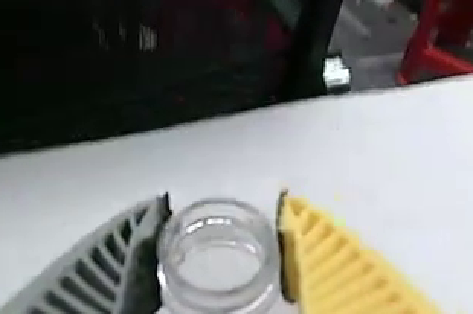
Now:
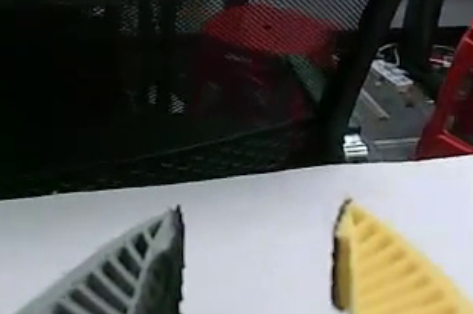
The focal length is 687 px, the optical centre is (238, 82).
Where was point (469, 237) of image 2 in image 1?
[465, 168]
